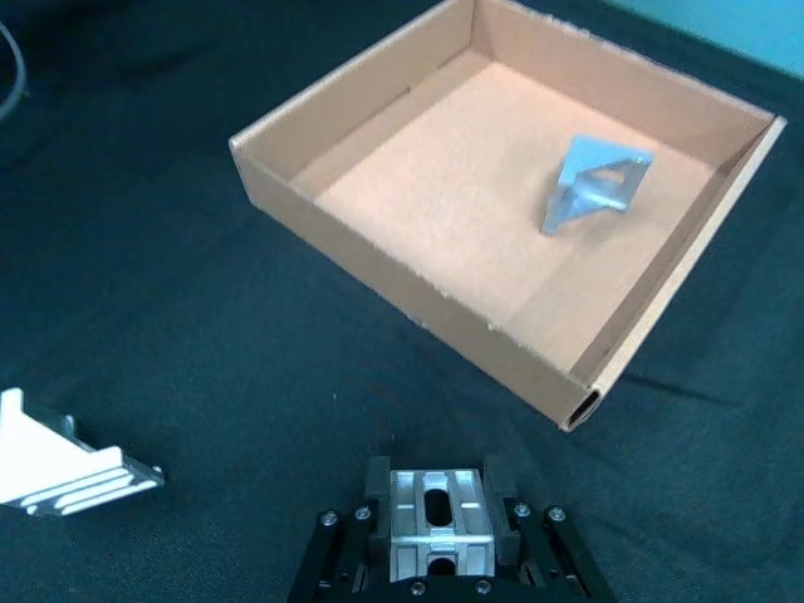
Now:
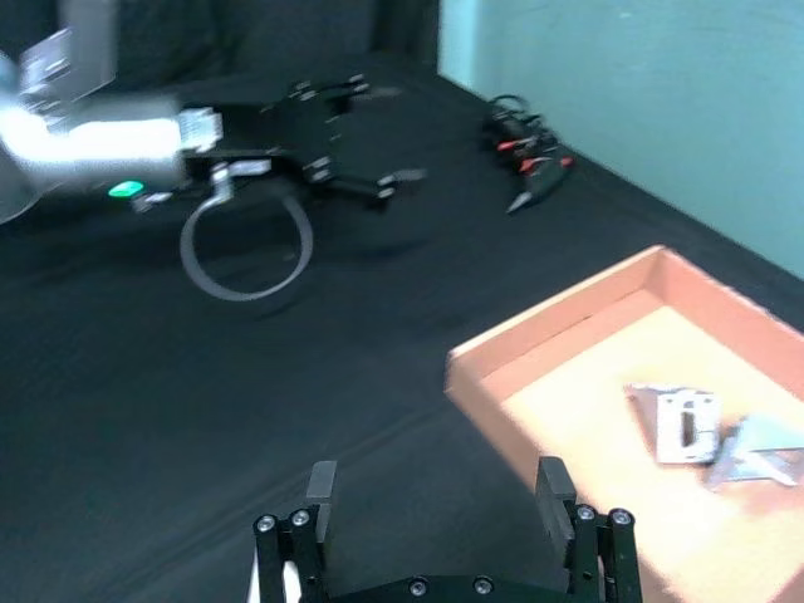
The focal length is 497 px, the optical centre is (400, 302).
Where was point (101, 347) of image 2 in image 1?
out of view
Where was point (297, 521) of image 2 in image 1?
on the gripper
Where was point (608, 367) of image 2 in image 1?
[436, 137]
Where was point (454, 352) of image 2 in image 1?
[233, 142]
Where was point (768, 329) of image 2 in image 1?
[594, 56]
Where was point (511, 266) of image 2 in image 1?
[318, 53]
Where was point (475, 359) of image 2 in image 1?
[267, 151]
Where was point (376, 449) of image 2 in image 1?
[173, 282]
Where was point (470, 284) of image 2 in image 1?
[270, 82]
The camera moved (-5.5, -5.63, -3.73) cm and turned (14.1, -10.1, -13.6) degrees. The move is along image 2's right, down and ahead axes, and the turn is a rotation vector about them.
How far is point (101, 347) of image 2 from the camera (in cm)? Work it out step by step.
Same point in image 1: out of view, so can't triangulate
Estimated depth ~ 33.3 cm
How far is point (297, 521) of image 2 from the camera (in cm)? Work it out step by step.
Same point in image 1: it moves with the camera, so can't triangulate
Estimated depth ~ 13.3 cm
